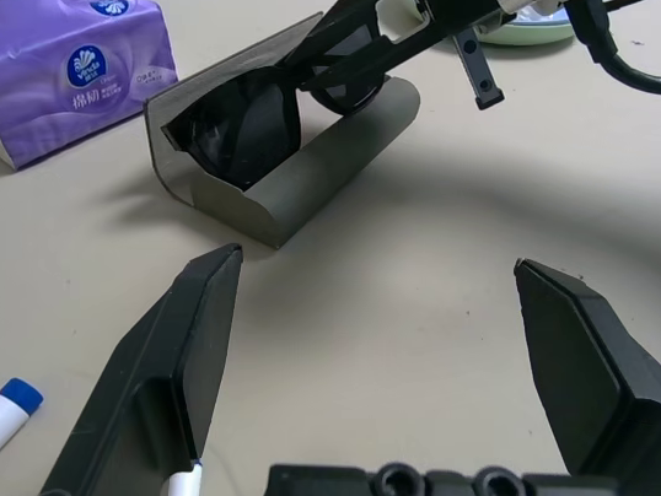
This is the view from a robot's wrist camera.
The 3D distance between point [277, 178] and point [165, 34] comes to 153 mm.
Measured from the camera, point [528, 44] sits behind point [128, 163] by 114 mm.
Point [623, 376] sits 80 mm from the camera.
